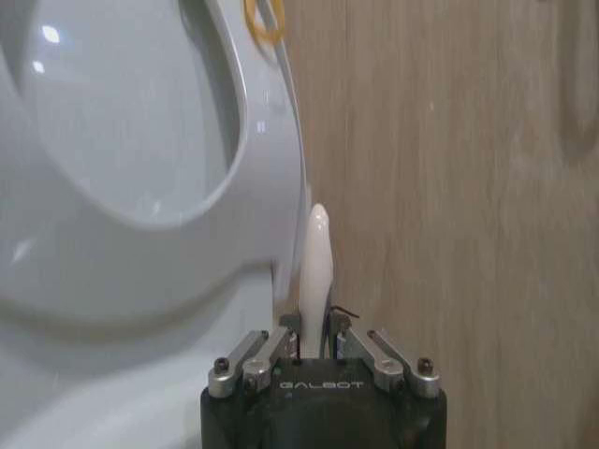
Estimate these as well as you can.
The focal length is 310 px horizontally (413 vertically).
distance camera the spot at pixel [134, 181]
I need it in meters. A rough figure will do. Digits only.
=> 0.31
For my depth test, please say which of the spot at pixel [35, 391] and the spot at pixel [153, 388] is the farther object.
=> spot at pixel [153, 388]
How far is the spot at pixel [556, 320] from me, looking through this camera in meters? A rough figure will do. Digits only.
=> 0.44
